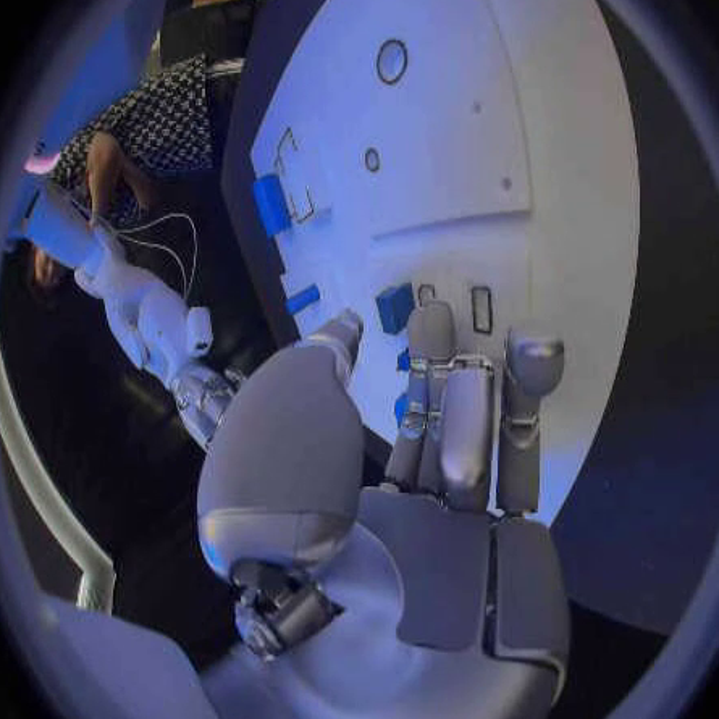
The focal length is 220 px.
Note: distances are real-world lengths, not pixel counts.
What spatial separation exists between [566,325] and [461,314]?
0.061 meters

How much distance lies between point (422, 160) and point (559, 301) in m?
0.092

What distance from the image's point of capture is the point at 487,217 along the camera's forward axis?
91mm

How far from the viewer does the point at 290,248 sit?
27.0 cm

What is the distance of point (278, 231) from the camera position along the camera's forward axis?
0.238m

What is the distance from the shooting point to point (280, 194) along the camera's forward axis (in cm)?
22.0

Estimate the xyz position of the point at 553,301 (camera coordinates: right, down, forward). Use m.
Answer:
(0.095, -0.024, 0.081)

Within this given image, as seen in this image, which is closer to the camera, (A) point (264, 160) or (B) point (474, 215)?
(B) point (474, 215)

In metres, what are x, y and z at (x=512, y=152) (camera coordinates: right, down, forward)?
(0.065, -0.073, 0.064)

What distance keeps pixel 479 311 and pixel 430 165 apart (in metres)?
0.070

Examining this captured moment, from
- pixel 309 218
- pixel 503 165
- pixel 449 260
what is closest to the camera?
pixel 503 165

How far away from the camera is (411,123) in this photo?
0.298 feet

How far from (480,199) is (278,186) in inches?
8.80

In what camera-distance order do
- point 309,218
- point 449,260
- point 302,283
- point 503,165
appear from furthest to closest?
point 302,283 → point 309,218 → point 449,260 → point 503,165

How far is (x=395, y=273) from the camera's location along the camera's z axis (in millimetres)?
155

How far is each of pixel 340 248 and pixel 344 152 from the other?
70 mm

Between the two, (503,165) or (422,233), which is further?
(422,233)

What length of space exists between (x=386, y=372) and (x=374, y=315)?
57 millimetres

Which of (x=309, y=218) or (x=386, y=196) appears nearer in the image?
(x=386, y=196)

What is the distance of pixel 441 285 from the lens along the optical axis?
5.01 inches

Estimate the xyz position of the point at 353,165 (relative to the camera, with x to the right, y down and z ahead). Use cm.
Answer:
(-0.6, -11.0, 13.4)

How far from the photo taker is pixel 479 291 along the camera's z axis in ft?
0.356

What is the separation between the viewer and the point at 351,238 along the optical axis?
17.4cm
